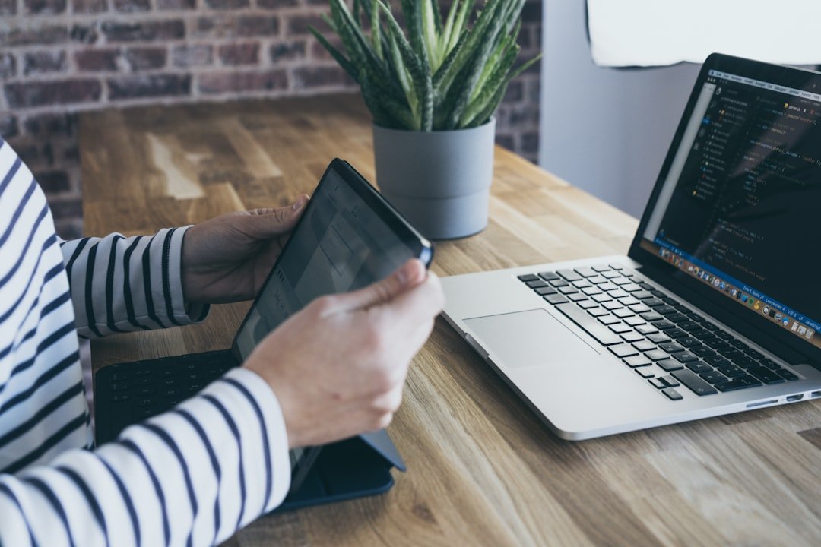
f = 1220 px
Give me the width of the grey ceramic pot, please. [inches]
Probably around 5.4in.
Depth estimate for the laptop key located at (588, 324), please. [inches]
Looks like 41.0in.
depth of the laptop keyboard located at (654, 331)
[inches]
Estimated at 40.2in.
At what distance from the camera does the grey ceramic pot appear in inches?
About 50.2in.
